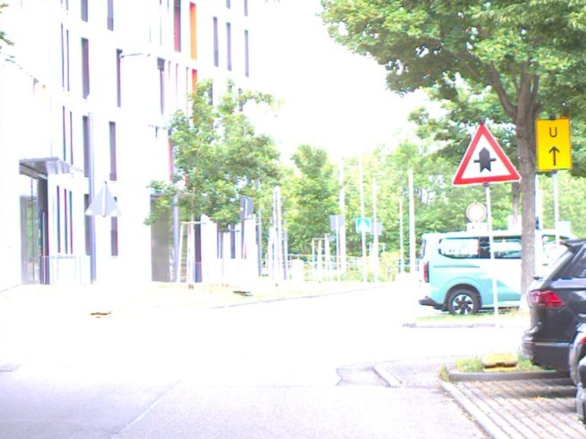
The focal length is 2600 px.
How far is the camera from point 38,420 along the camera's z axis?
74.5 feet

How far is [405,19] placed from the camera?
167ft

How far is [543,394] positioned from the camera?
85.8 feet

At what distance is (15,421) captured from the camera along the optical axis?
74.6 feet

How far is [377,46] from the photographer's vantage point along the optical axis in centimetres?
5117

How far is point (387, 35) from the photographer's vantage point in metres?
51.2

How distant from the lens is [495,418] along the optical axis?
23581 millimetres
